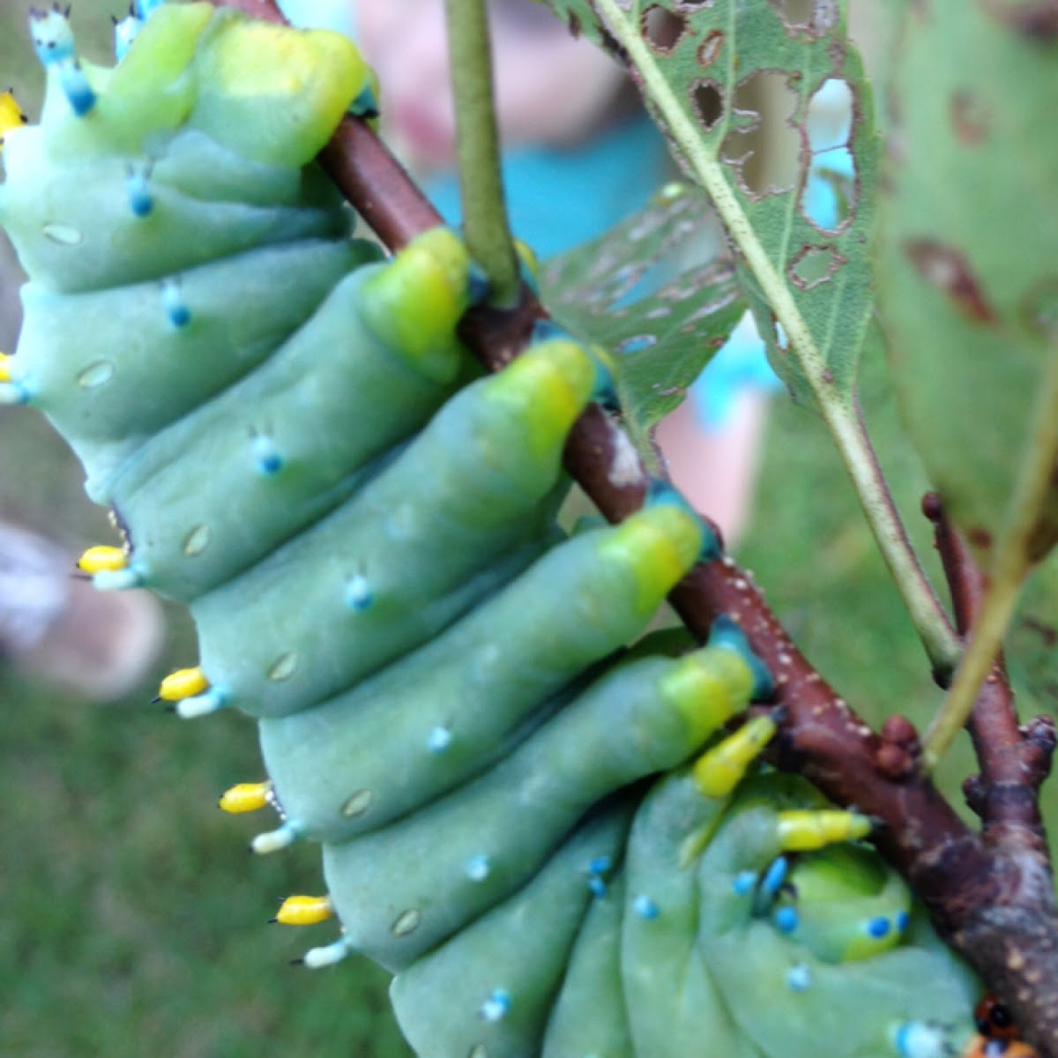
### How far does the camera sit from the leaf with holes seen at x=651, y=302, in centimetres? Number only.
12.6

